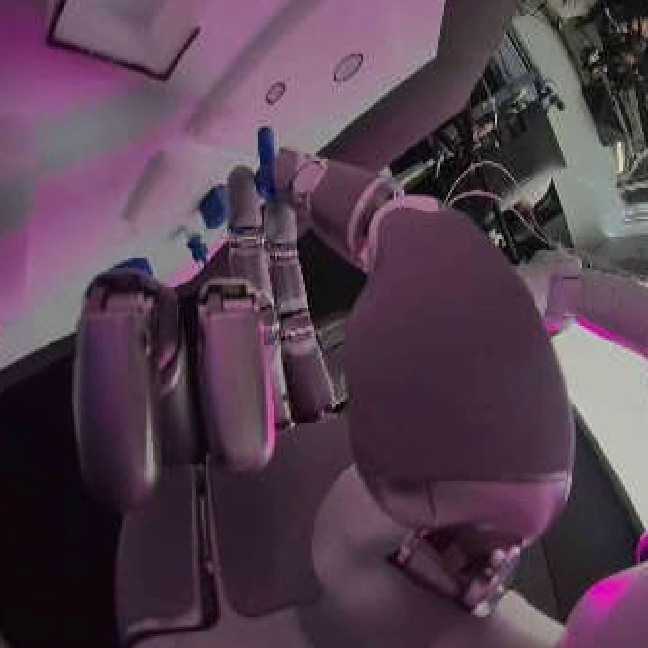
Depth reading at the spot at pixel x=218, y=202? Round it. 16 cm
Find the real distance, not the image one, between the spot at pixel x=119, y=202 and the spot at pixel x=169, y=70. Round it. 9 cm
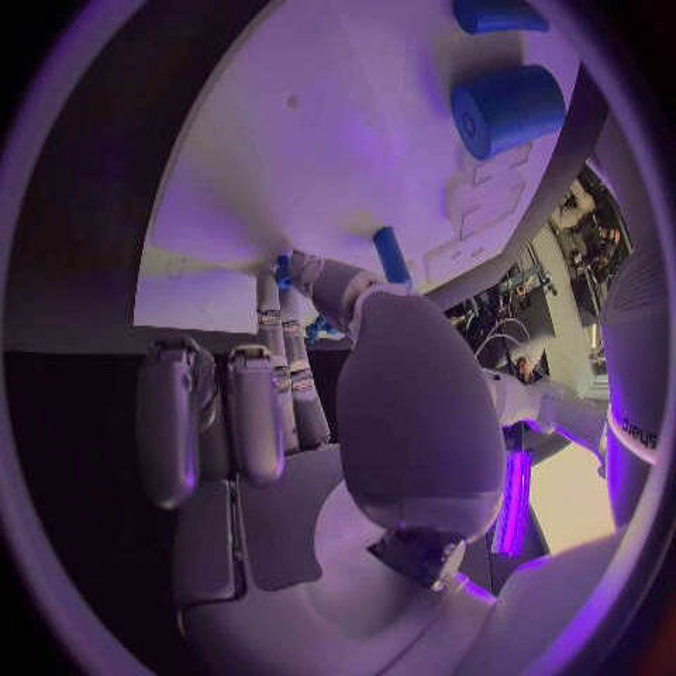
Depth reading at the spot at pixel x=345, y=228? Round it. 13 cm
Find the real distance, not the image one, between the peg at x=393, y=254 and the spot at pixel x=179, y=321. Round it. 20 cm
